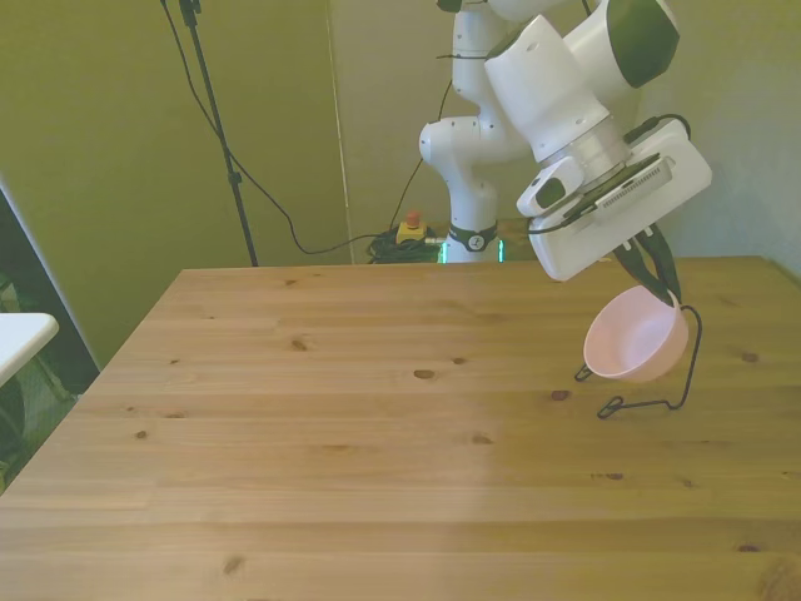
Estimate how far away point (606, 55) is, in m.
0.526
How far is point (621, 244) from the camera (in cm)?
54.6
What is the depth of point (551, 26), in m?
0.495
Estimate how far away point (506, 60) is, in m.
0.499
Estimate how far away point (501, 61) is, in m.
0.503
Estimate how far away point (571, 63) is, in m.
0.492
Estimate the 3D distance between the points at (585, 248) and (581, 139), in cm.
11.5
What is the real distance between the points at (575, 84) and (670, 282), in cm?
23.9
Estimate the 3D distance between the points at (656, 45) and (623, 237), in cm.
19.5
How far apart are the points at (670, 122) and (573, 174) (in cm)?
12.7
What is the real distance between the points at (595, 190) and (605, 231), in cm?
4.6
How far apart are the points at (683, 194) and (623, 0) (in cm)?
20.9
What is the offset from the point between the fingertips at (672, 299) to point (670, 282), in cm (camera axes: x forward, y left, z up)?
-1.4, 1.1, 1.9
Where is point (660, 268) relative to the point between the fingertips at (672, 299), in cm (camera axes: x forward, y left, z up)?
-1.7, 2.3, 3.5
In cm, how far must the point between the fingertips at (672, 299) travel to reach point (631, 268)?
6.1
